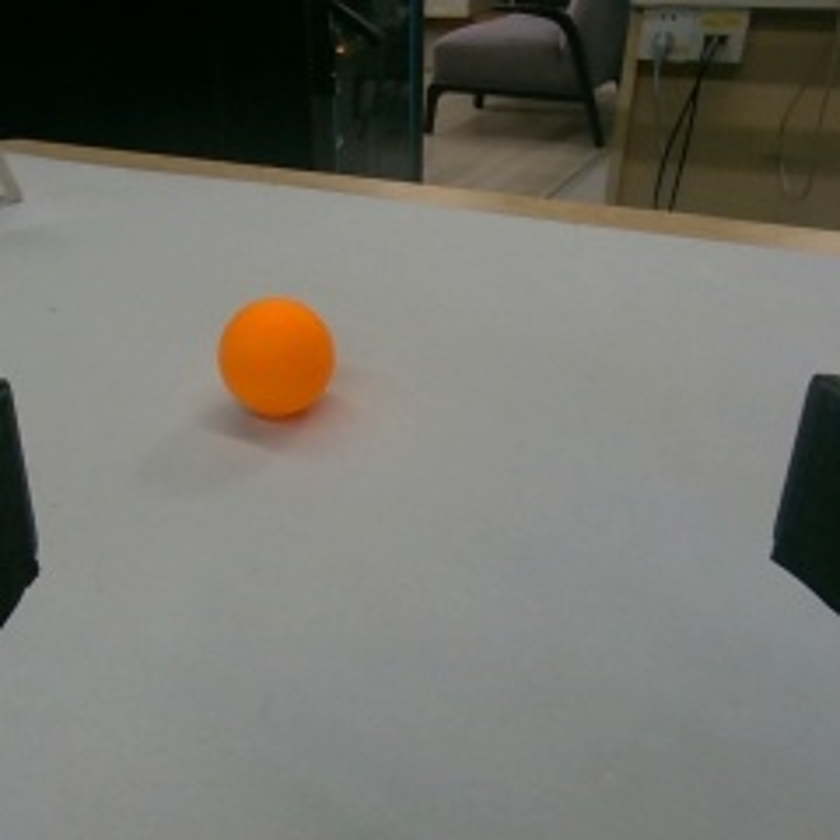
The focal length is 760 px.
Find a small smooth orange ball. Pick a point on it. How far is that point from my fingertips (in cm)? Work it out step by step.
Where the fingertips would meet: pixel (408, 478), depth ≈ 11.2 cm
Small smooth orange ball: pixel (274, 351), depth ≈ 25.0 cm
Forward = object depth − fingertip depth = 25.0 − 11.2 = 13.8 cm
Right of the fingertips ≈ -3.3 cm
Down from the fingertips ≈ -3.1 cm
Straight-line distance = √(forward² + right² + down²) = √(13.8² + (-3.3)² + (-3.1)²) = 14.5 cm
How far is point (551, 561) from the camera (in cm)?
20.4
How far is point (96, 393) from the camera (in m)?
0.289
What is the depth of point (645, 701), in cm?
16.7
